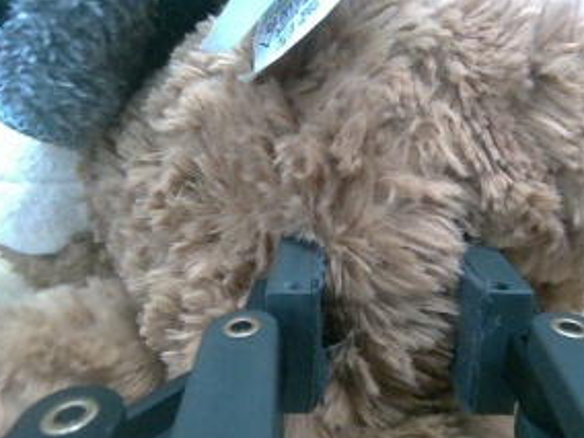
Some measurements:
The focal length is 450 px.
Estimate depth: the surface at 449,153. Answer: About 81 millimetres.
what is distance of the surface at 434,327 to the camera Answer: About 82 millimetres.
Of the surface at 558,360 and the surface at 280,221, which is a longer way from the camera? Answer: The surface at 280,221.
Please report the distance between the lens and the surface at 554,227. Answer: About 79 millimetres.
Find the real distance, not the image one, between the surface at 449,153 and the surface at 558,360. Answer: About 40 millimetres.
